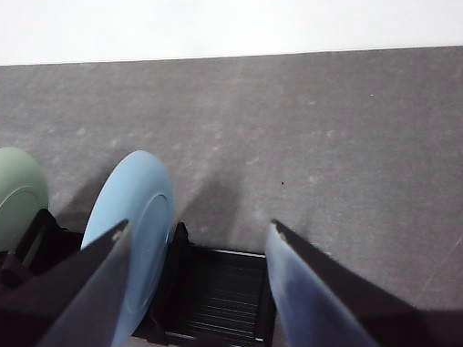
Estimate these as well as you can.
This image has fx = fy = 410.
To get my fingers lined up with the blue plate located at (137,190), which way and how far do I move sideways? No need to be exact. 0.06 m left
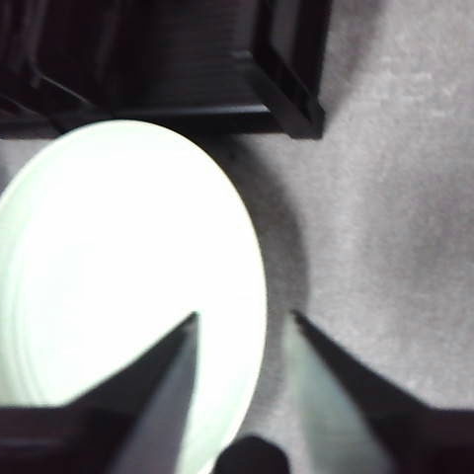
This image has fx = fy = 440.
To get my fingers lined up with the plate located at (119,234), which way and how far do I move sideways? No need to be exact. 0.07 m left
